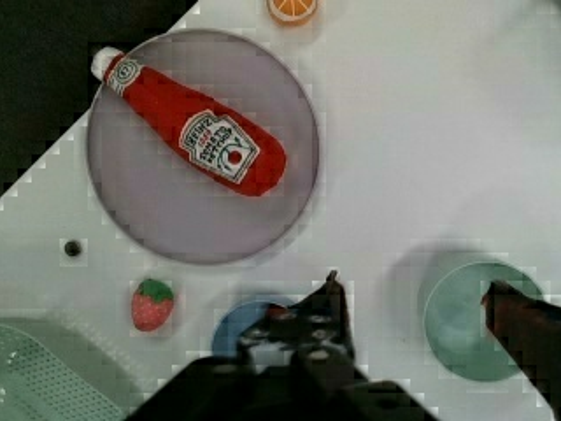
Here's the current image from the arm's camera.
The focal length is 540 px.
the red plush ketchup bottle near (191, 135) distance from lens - 53.4 cm
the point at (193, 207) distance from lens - 59.7 cm
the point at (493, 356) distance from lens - 57.6 cm
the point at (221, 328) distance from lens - 59.6 cm
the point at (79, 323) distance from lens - 60.1 cm
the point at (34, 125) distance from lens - 132.5 cm
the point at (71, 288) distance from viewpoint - 60.2 cm
